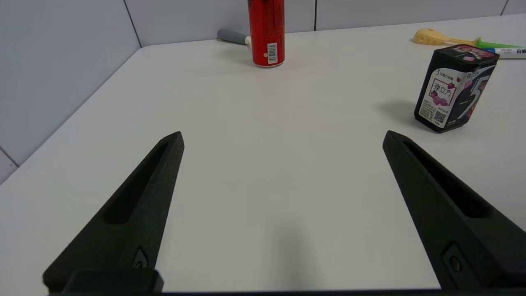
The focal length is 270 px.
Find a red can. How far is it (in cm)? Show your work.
Position in the image: (264, 56)
Edge pixels: (250, 33), (284, 33)
Size in the image = 284 − 250 = 34 px
Actual size ≈ 5.5 cm
Distance from the camera = focal length × actual size / size in the image = 270 × 5.5 / 34 = 43.7 cm
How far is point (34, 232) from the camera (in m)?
0.23
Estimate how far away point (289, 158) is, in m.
0.28
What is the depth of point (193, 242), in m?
0.21
